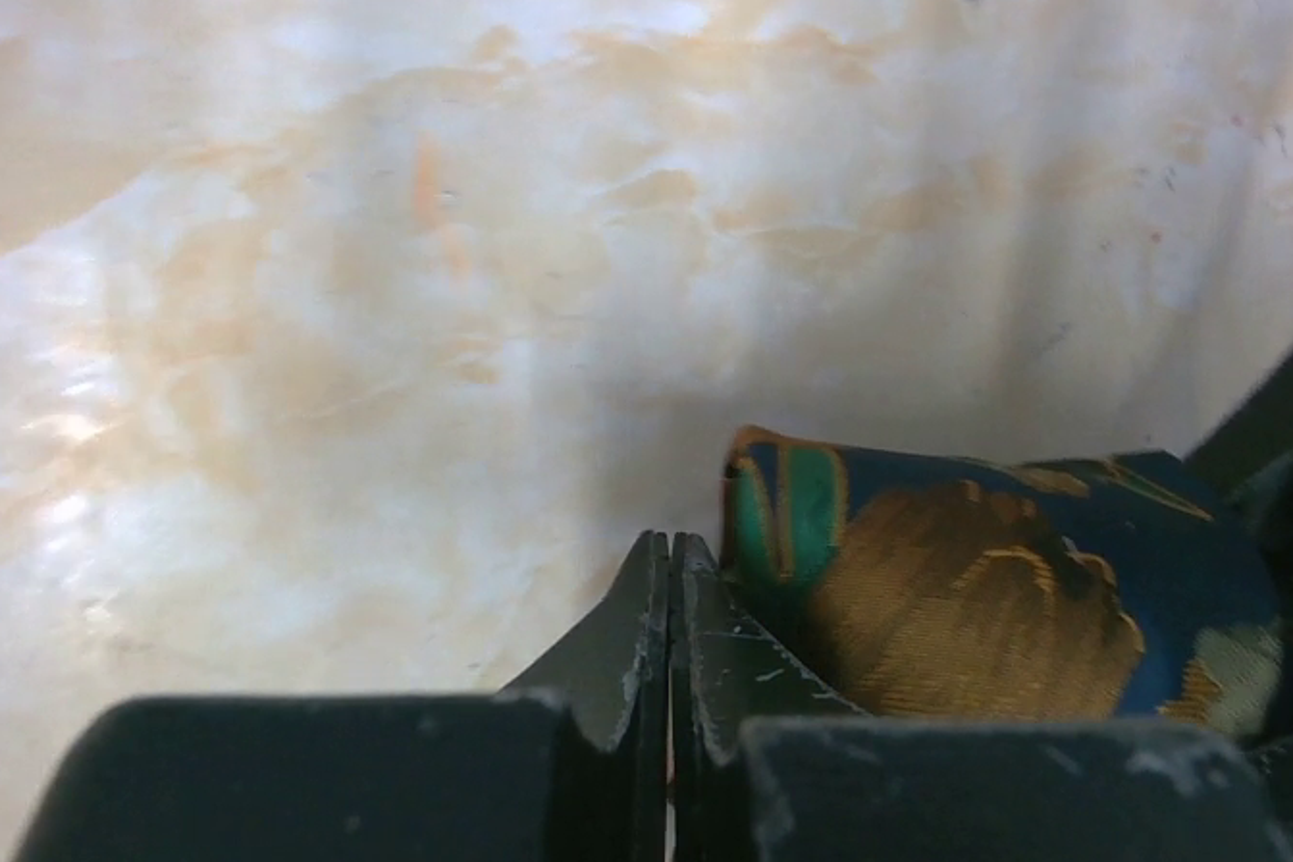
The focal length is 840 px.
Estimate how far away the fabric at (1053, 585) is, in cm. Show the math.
True size ≈ 7.5 cm
Endpoints: (725, 564), (1277, 600)
Size in the image = sqrt((1277 - 725)^2 + (600 - 564)^2) = 553 px
Distance from the camera = focal length * true size / size in the image = 840 * 7.5 / 553 = 11.4 cm
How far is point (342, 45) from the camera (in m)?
0.131
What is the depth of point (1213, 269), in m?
0.176
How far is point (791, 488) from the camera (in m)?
0.121
